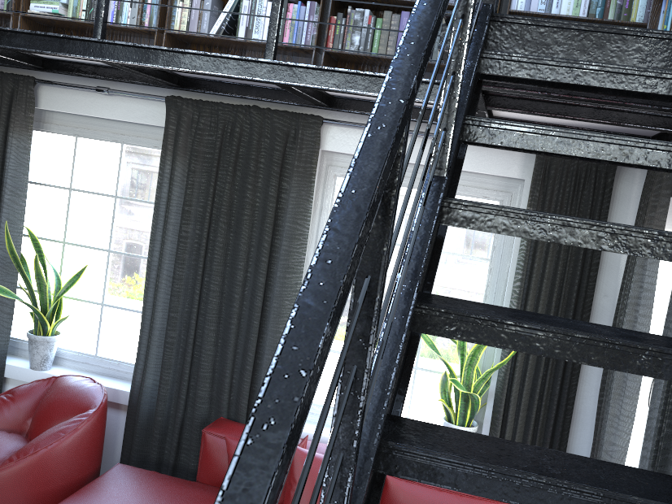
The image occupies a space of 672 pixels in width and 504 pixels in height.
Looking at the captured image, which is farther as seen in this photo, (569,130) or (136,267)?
(136,267)

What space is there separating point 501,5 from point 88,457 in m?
3.19

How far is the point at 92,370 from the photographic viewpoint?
4634mm

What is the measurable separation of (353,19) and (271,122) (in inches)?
28.8

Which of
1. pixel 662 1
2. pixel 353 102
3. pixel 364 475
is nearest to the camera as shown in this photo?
pixel 364 475

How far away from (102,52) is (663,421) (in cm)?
277

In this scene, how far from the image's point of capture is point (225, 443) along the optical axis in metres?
3.89

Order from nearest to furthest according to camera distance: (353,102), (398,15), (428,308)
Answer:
(428,308) → (398,15) → (353,102)

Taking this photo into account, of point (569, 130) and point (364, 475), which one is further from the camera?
point (569, 130)

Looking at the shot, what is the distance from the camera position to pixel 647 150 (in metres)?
1.43

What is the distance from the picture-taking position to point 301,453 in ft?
11.8

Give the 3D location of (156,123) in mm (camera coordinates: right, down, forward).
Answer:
(-1057, -762, 4279)

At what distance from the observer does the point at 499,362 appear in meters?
3.89

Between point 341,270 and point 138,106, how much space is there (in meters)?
3.97

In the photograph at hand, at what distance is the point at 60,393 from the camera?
409 centimetres

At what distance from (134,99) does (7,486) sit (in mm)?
2207

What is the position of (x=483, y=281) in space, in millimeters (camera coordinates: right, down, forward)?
(829, 166, 4025)

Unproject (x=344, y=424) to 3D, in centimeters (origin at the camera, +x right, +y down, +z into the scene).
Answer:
(1, 20, 83)

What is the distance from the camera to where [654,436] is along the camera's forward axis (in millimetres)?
2333

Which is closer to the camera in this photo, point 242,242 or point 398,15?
point 398,15

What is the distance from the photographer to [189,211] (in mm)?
4138

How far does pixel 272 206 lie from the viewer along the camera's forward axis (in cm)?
401

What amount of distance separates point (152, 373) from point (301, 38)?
2094 mm
